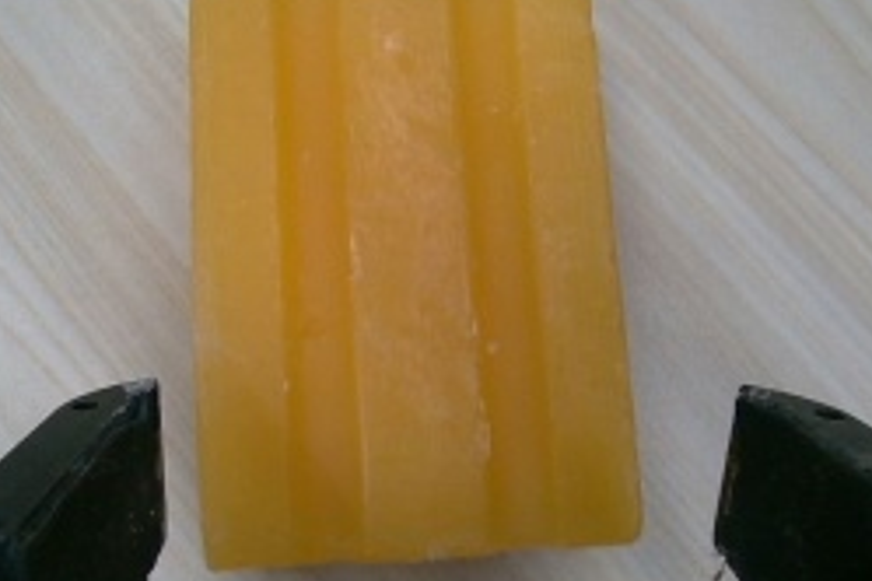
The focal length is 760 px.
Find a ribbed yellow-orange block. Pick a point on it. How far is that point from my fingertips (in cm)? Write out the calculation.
Where the fingertips would meet: pixel (426, 411), depth ≈ 11.2 cm
Ribbed yellow-orange block: pixel (414, 428), depth ≈ 12.2 cm
Forward = object depth - fingertip depth = 12.2 - 11.2 = 1.0 cm
Right of the fingertips ≈ -0.1 cm
Down from the fingertips ≈ 0.3 cm
Distance = √(forward² + right² + down²) = √(1.0² + (-0.1)² + 0.3²) = 1.0 cm
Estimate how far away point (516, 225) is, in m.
0.127
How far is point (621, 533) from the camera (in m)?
0.122
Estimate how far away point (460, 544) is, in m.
0.121
